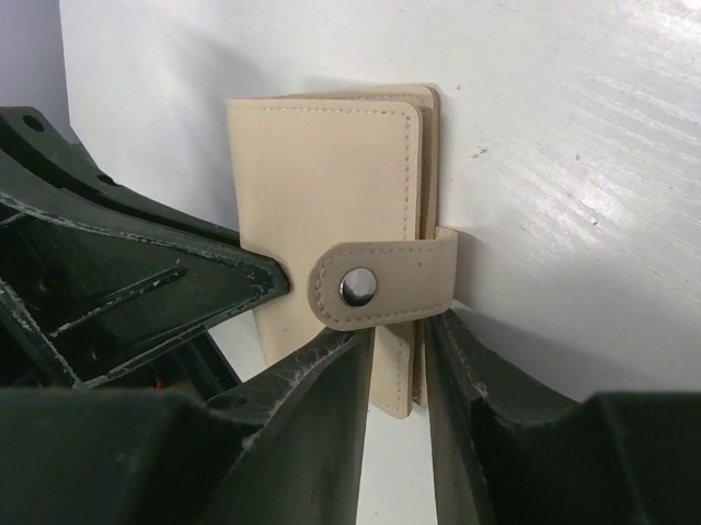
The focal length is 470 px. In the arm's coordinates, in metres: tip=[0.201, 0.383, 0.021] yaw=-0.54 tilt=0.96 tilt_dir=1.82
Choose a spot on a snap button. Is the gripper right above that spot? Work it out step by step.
Snap button: at (356, 284)
Where the gripper would land: (399, 317)
Error right in the image: about 0.015 m (measured parallel to the ground, though from here the point appears left of the landing spot)
Error up in the image: about 0.021 m
Image right, in the arm's axes = (cos(yaw), sin(yaw)) = (cos(-0.54), sin(-0.54)) = (0.858, -0.514)
Image up, in the arm's axes = (-sin(yaw), cos(yaw)) = (0.514, 0.858)
Move = error right * image right + error up * image up = 0.015 * (0.858, -0.514) + 0.021 * (0.514, 0.858) = (0.024, 0.010) m
New position = tip + move = (0.201, 0.383) + (0.024, 0.010) = (0.225, 0.393) m
Distance to move = sqrt(0.024^2 + 0.010^2) = 0.026 m
Lined up (within 0.02 m)? 0.026 >= 0.02, so no
